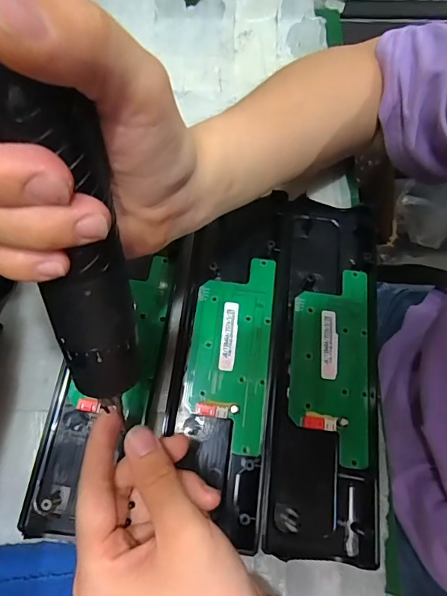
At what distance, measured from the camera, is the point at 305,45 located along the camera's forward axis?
0.40 meters

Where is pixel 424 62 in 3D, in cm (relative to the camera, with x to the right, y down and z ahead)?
(12.4, -14.5, 26.3)

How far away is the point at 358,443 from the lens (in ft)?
0.92

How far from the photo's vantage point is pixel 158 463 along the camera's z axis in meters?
0.21

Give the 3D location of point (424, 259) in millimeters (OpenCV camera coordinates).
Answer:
(554, -106, 1175)

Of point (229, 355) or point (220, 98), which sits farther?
point (220, 98)

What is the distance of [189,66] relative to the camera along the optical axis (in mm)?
388

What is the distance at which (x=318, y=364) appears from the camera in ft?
0.98

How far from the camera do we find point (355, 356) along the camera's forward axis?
0.30 m

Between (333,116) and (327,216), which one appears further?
(327,216)

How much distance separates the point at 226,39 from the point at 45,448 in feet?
1.27

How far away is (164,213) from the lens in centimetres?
17.6

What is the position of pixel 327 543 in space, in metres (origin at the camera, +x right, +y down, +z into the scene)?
(0.065, 0.153, 0.267)

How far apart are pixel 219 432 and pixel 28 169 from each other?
0.705 feet

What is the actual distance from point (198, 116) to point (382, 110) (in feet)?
0.51

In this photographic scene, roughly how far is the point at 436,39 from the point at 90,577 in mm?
352

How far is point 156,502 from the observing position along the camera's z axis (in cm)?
19.9

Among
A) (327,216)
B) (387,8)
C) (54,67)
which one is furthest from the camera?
(387,8)

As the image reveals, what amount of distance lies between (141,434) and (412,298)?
0.41m

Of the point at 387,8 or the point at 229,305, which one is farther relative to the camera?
the point at 387,8

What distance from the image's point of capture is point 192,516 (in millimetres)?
197

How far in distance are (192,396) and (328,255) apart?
15.5cm

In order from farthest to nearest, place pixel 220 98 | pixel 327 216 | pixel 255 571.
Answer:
pixel 220 98 → pixel 327 216 → pixel 255 571
